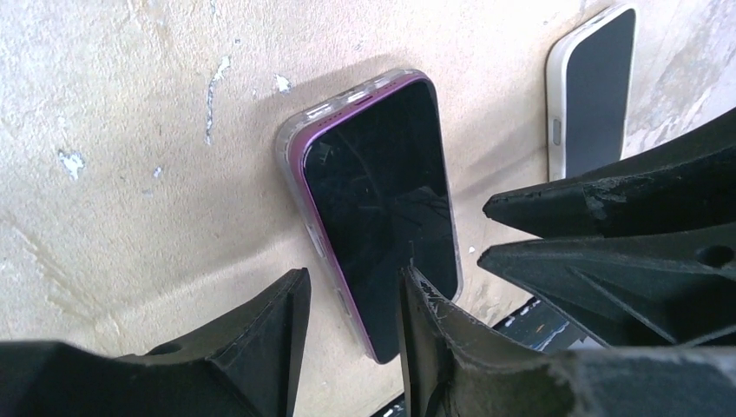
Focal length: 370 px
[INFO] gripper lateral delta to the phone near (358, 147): 0.2 cm right
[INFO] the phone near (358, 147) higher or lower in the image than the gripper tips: higher
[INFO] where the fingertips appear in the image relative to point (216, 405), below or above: above
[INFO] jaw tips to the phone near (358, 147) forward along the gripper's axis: 3.7 cm
